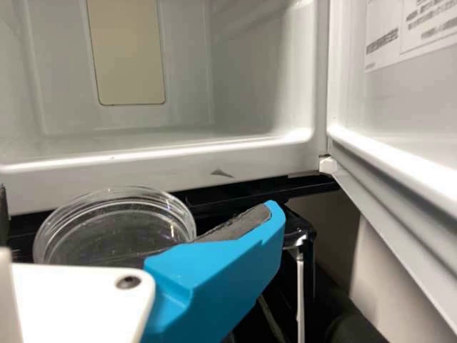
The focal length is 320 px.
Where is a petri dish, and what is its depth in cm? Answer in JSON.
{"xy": [111, 226], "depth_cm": 22.5}
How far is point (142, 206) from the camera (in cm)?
23.6
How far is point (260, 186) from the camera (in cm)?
30.5
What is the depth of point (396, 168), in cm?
12.0
